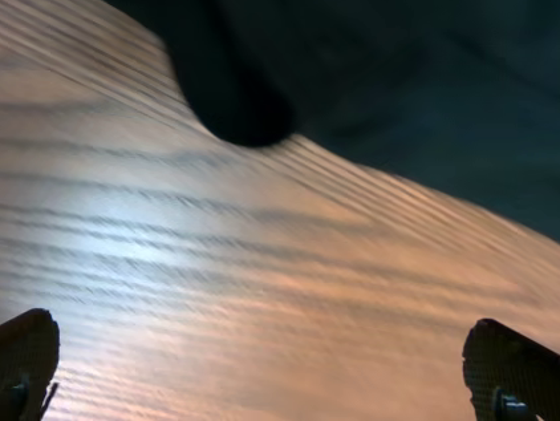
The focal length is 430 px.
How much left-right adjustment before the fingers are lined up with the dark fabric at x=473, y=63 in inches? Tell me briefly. Around 3.2in to the right.
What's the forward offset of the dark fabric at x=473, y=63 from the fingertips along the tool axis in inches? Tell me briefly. The dark fabric at x=473, y=63: 3.8in.
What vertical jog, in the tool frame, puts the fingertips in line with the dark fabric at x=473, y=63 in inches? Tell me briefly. A correction of 1.6in up.
